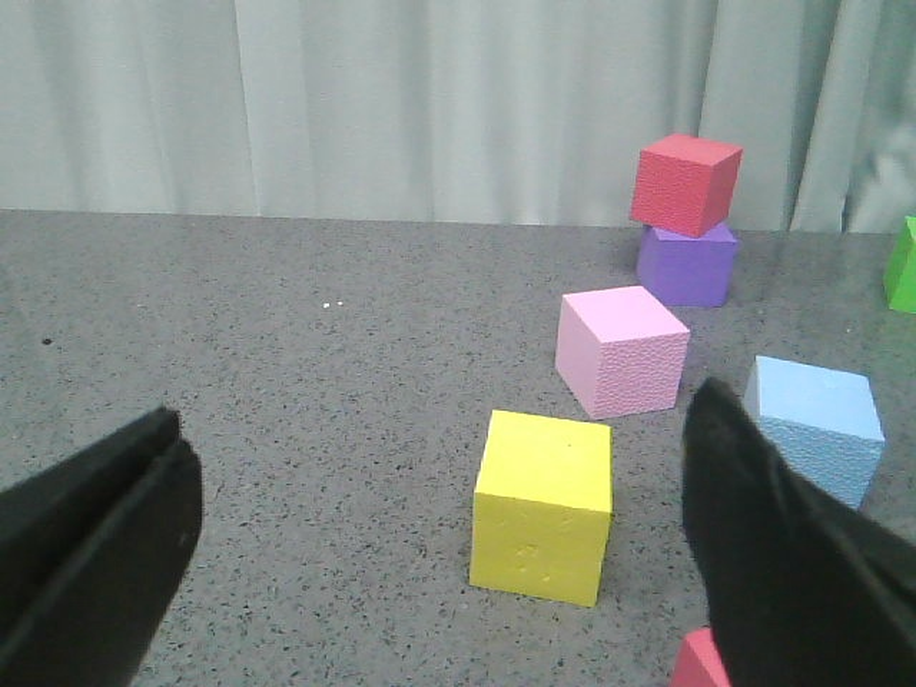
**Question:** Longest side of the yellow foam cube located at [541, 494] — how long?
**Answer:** 0.083 m.

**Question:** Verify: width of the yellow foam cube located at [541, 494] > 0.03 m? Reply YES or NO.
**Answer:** YES.

